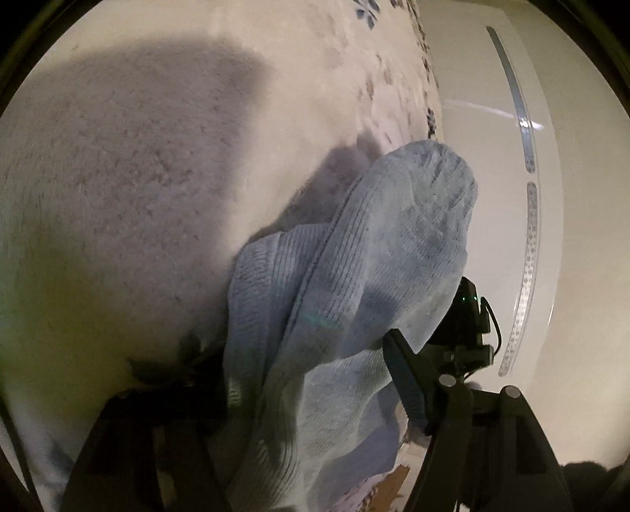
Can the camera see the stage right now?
Nope.
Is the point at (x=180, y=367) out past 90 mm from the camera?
Nope.
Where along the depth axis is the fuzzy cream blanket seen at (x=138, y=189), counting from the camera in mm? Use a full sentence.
Relative to the camera, the fuzzy cream blanket seen at (x=138, y=189) sits at a depth of 45 mm.
